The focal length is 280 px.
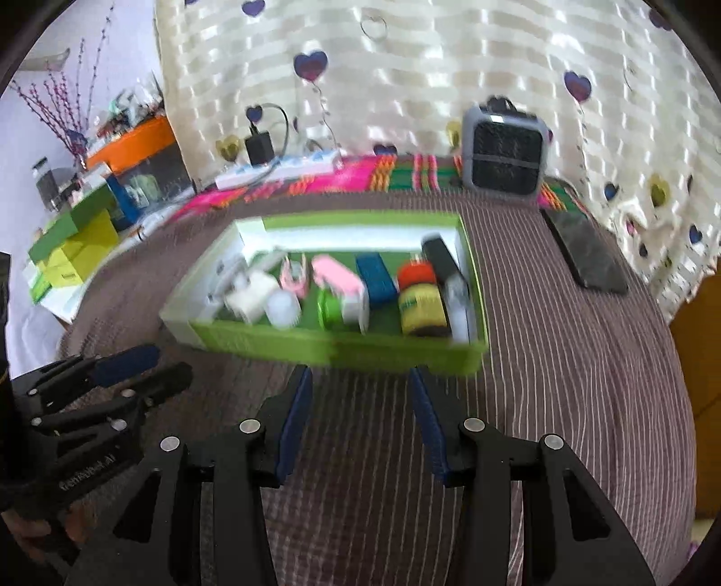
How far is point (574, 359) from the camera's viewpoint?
0.157 m

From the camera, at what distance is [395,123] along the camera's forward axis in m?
0.436

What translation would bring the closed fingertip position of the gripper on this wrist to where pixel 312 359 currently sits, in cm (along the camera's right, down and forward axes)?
(-3.1, 0.1, 4.8)

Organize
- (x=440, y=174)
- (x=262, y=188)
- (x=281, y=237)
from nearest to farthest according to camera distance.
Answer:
1. (x=281, y=237)
2. (x=440, y=174)
3. (x=262, y=188)

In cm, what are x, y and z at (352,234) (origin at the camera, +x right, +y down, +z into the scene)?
(-0.7, -6.7, 26.9)

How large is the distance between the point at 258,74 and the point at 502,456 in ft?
2.122

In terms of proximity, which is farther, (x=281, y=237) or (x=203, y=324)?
(x=281, y=237)

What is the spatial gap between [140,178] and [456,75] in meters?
0.673

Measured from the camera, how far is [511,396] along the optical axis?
150 millimetres

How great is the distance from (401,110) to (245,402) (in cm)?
50.7

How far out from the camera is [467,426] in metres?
0.073

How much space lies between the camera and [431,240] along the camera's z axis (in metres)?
0.223

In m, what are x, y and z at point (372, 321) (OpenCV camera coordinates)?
(0.010, 0.014, 0.204)

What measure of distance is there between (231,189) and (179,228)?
189mm

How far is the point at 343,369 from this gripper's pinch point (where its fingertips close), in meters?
0.051

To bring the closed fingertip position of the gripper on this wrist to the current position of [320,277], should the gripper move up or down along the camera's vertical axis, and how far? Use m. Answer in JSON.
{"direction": "up", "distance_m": 0.056}

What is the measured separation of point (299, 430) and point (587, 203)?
61.2 cm

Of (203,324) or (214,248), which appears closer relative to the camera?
(203,324)

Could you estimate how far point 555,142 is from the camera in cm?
36.3

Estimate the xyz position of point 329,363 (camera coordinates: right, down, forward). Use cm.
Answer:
(-1.9, 3.9, 17.7)

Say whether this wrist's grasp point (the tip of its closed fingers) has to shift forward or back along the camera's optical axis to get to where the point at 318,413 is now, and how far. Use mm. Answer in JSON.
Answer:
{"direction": "forward", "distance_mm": 31}

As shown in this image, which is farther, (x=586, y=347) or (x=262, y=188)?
(x=262, y=188)

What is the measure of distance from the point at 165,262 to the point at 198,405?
245 millimetres

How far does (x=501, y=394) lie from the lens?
0.500 feet

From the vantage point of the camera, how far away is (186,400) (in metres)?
0.171

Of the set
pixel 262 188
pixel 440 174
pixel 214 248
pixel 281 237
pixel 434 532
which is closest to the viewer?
pixel 434 532

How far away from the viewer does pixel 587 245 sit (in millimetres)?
235
